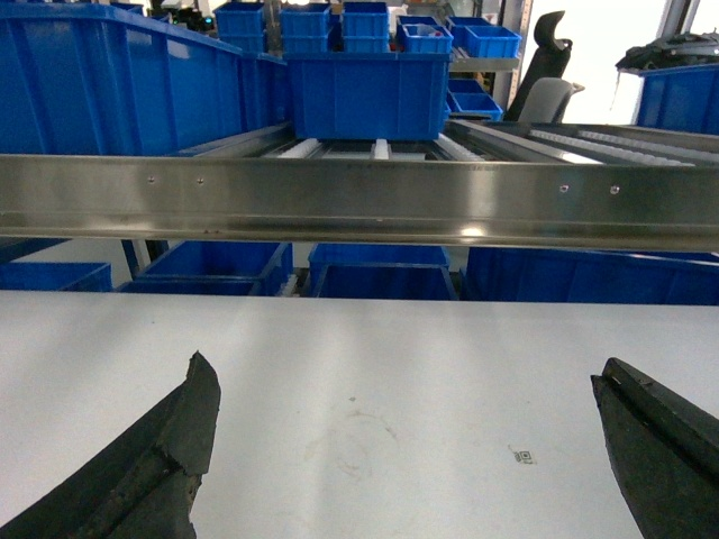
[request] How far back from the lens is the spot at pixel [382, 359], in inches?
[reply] 19.6 inches
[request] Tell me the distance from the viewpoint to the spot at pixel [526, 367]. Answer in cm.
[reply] 48.9 centimetres
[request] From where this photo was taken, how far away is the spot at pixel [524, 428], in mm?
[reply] 415 millimetres
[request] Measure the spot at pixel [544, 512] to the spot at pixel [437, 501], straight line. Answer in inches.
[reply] 3.2 inches
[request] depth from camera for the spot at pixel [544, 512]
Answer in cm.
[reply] 34.4 centimetres
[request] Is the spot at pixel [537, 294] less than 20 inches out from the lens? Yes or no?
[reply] No
